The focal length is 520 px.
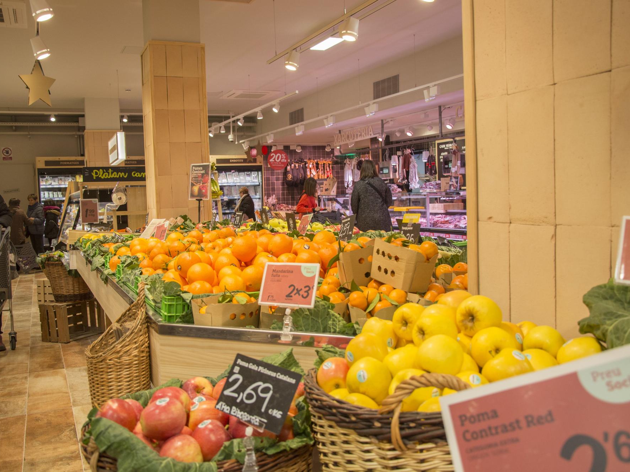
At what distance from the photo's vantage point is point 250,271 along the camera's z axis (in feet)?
7.63

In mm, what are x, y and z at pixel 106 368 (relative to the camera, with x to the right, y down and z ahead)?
(-846, 539, 2106)

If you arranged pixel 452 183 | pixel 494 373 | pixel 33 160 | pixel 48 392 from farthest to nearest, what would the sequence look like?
pixel 33 160, pixel 452 183, pixel 48 392, pixel 494 373

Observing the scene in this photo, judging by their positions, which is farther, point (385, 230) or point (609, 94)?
point (385, 230)

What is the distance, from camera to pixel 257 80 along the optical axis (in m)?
11.5

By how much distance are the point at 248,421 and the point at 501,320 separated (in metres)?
0.78

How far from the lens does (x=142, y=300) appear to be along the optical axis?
2.29m

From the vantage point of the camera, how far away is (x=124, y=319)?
238 cm

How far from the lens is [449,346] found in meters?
1.13

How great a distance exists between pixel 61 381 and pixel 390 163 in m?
8.85

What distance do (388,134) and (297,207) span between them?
18.3 feet

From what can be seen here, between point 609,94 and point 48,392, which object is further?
point 48,392

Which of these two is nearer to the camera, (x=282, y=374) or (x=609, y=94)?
(x=282, y=374)

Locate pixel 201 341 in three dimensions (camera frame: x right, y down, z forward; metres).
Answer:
(-0.43, 0.40, 1.96)

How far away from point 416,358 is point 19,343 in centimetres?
533

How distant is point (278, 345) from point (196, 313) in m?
0.40

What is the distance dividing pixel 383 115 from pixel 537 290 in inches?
409

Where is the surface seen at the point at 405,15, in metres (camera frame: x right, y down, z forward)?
(1.30, -3.18, 7.56)

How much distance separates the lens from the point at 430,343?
45.0 inches

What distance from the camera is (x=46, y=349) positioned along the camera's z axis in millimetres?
5095

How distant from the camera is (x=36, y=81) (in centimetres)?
578

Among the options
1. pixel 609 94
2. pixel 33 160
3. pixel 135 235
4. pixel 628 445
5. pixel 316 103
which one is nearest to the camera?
pixel 628 445

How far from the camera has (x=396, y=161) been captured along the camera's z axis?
1160 cm
